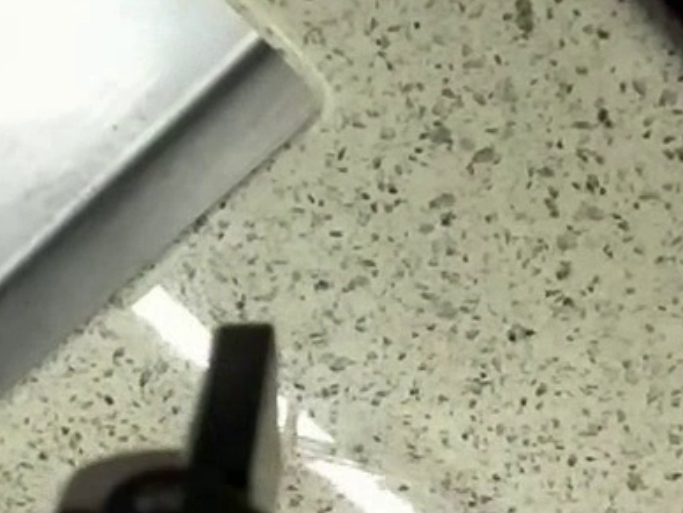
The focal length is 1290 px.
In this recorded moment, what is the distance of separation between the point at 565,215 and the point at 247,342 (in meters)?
0.265

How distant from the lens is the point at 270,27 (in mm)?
378

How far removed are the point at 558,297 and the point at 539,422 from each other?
0.048 meters

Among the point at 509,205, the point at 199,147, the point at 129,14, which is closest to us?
the point at 509,205

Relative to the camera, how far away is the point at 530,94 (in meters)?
0.385

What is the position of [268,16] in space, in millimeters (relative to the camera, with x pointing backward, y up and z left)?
(-376, 70, 21)

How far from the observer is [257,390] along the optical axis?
13.9 centimetres

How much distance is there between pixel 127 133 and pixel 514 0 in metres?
0.232

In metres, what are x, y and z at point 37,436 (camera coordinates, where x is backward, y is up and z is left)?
(-0.439, -0.060, 0.102)

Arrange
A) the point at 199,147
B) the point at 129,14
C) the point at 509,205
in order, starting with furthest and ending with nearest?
the point at 129,14 > the point at 199,147 > the point at 509,205

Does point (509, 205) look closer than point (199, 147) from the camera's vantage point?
Yes

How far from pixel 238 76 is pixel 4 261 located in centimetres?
14.2

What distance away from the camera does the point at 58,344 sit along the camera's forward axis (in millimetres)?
428

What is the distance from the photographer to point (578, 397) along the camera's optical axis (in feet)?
1.414

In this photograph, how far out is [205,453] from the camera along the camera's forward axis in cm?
12.7

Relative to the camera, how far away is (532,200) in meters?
0.400

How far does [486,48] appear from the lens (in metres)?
0.379

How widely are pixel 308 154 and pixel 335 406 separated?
9.1cm

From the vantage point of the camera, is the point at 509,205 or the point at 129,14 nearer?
the point at 509,205

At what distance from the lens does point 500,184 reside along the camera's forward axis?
1.305 feet

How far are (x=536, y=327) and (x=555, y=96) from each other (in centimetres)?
7.9

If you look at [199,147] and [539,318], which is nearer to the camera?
[539,318]

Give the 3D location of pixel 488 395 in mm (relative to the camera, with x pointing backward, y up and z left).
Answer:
(-431, -47, -49)
